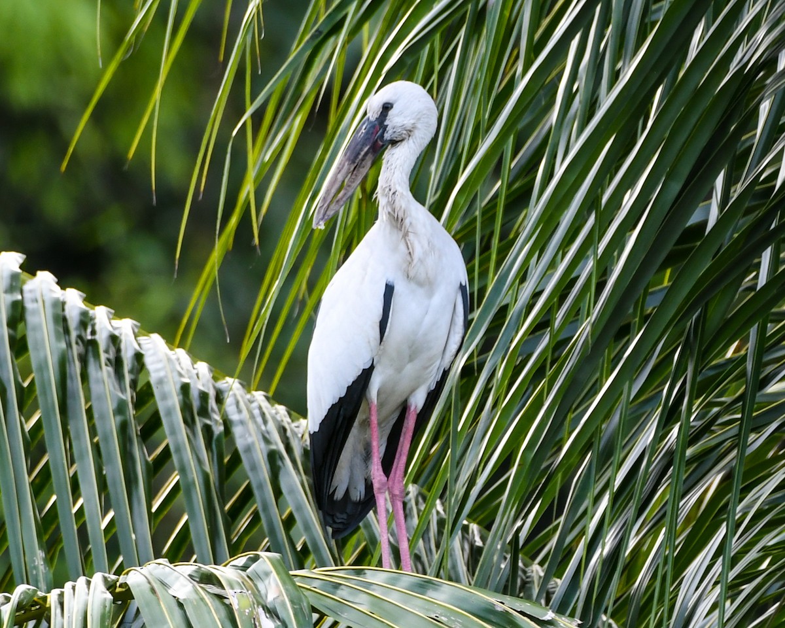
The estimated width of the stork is 0.18 m.
